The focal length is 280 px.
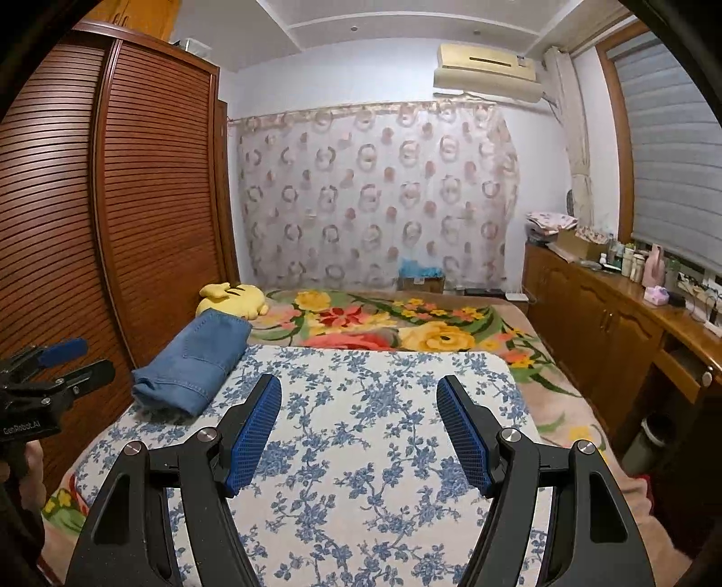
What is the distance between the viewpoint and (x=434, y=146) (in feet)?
5.629

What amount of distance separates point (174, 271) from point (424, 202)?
164.4cm

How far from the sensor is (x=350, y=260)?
2.130m

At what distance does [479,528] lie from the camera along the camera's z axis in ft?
0.601

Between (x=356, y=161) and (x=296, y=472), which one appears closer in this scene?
(x=296, y=472)

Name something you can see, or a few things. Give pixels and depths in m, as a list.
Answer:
- floral sheet [370,434]: 0.309 m

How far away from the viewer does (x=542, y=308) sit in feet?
5.421

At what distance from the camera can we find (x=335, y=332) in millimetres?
1088

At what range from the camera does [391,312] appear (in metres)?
1.266

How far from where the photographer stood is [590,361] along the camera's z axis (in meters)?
1.075

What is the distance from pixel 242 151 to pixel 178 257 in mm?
1397

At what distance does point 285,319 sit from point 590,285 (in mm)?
1516

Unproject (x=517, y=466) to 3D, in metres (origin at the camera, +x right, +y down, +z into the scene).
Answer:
(0.045, 0.044, 0.063)

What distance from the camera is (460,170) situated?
1.750 m

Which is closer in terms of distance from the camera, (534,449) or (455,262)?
(534,449)

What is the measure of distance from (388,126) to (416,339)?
5.179ft

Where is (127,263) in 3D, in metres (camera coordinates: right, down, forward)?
(-0.816, -0.166, 0.736)

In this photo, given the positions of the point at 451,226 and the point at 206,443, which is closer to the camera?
the point at 206,443
